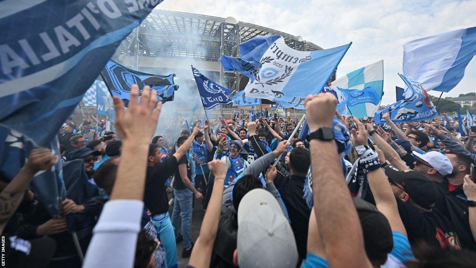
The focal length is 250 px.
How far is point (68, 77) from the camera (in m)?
0.886
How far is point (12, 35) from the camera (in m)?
0.823
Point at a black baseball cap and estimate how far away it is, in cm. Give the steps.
Pixel: (374, 230)
Opposite edges: (360, 198), (384, 262)
Apparent size = √((384 - 360)² + (262 - 198)²) = 68 px
Physical size ≈ 21.5 cm
Depth = focal length · physical size / apparent size = 250 · 21.5 / 68 = 79.0 cm
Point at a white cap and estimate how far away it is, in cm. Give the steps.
Pixel: (437, 161)
Opposite edges: (413, 150), (452, 170)
Apparent size = √((452 - 413)² + (170 - 150)²) = 44 px
Physical size ≈ 26.7 cm
Depth = focal length · physical size / apparent size = 250 · 26.7 / 44 = 151.7 cm
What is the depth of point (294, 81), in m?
2.176
